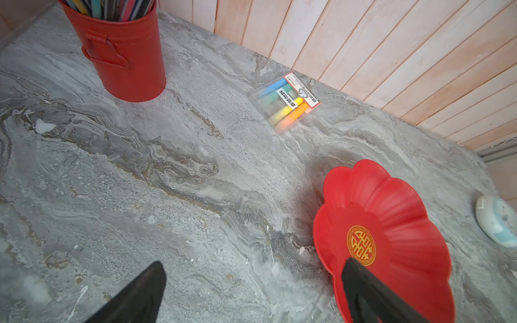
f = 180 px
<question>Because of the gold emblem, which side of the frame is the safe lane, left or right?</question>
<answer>Left</answer>
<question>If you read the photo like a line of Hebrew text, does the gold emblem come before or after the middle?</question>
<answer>Before</answer>
